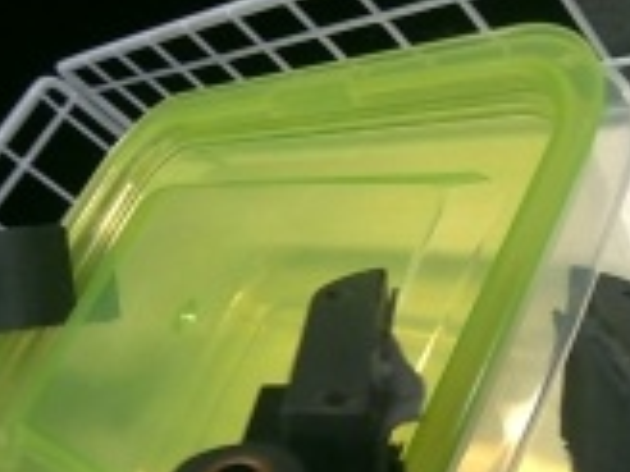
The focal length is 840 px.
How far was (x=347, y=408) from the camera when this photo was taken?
73 mm

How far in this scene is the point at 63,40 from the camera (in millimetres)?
1172

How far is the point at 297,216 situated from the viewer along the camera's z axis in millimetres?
178

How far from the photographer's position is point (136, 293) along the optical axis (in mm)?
206

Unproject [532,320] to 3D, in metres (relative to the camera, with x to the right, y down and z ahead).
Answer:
(0.024, 0.010, 0.091)

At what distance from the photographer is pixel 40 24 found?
3.786 ft

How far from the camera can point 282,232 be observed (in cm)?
17.9

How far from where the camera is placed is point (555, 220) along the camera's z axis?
9.3 centimetres

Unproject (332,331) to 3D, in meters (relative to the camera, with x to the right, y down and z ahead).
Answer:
(0.002, 0.010, 0.088)

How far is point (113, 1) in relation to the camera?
120.6cm

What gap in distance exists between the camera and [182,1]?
1.265m

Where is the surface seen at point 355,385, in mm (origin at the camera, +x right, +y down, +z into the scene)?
(4, 14, 76)
